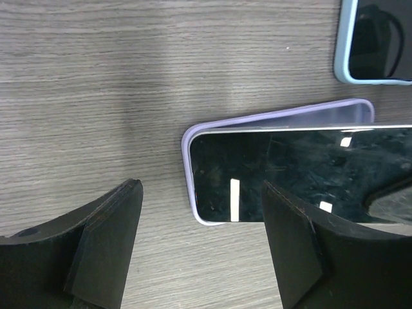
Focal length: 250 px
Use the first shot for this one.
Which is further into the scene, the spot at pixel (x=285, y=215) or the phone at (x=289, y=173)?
the phone at (x=289, y=173)
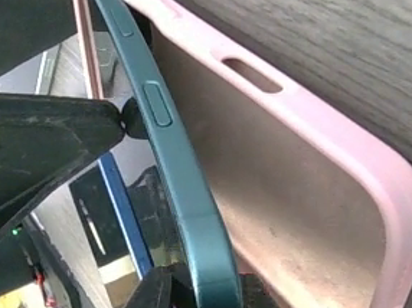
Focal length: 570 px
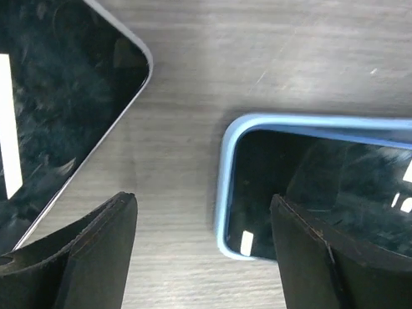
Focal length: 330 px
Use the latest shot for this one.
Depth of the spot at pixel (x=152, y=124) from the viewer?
15 centimeters
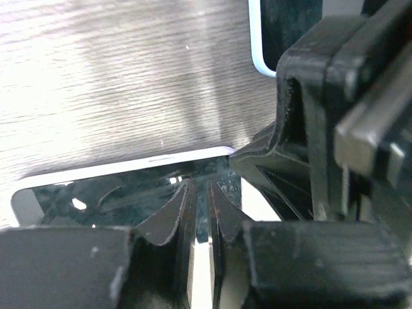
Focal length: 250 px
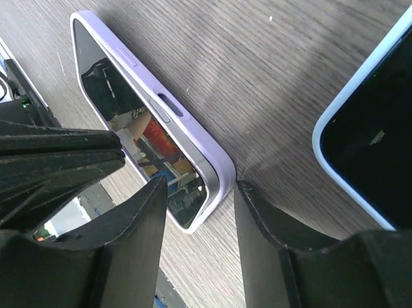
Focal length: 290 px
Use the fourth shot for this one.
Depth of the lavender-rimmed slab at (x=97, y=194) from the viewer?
17 centimeters
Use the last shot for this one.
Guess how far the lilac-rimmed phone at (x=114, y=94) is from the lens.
19 centimeters
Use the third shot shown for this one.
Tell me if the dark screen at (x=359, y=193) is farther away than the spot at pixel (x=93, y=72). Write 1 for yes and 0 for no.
1
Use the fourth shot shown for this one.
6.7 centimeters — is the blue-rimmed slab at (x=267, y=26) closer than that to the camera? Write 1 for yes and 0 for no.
0
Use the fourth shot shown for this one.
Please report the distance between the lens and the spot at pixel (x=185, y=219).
9 centimeters
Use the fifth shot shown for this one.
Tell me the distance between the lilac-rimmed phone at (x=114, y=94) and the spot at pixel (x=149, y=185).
8 centimeters
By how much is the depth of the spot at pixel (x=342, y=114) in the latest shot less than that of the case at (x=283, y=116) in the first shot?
10 centimeters
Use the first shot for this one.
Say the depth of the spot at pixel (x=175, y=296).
21 centimeters
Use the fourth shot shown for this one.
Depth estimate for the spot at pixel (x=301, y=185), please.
11 centimeters
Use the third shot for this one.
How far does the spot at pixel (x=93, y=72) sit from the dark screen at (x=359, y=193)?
13 centimeters
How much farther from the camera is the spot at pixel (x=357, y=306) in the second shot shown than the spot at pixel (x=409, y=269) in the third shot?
7 centimeters
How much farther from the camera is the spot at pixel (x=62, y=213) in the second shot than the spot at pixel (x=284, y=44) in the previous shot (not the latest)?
26 centimeters
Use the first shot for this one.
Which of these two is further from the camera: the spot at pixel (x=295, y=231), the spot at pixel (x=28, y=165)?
the spot at pixel (x=28, y=165)
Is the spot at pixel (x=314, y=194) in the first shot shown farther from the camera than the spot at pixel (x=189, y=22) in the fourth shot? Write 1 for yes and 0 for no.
1
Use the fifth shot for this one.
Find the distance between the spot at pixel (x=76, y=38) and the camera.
19 centimeters
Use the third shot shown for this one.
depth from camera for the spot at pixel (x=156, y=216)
17 centimeters
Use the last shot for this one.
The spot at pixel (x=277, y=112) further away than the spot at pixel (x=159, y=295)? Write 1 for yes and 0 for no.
0
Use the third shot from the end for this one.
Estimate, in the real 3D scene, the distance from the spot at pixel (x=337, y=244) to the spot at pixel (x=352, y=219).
9 centimeters
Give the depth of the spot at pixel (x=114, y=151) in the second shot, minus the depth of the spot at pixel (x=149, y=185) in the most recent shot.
13 centimeters
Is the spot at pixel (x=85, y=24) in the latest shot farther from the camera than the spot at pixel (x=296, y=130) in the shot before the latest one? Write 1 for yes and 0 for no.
1
